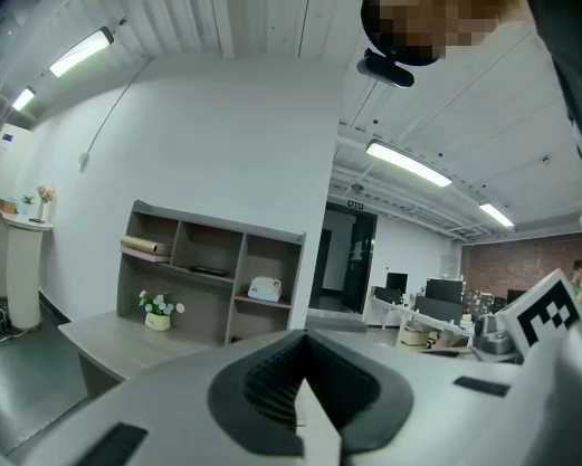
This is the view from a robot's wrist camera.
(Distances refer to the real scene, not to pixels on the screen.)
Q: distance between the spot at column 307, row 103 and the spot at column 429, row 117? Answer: roughly 1.452 metres
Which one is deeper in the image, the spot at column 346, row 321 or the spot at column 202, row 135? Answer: the spot at column 346, row 321
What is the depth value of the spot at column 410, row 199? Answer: roughly 2.747 metres
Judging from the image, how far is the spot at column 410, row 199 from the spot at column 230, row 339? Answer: roughly 3.480 metres
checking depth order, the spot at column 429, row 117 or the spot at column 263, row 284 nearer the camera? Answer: the spot at column 263, row 284
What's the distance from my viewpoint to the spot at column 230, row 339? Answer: roughly 0.639 metres
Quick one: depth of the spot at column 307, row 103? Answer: roughly 0.969 metres
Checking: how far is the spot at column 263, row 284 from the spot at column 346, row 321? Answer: roughly 3.274 metres
